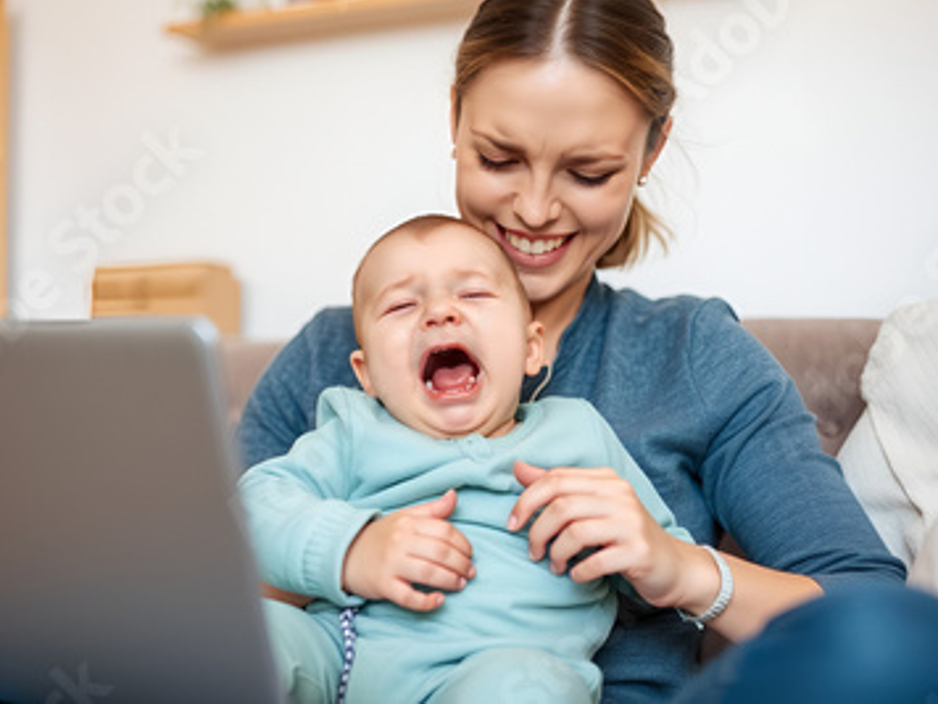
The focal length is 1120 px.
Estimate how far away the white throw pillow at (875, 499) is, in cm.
130.4
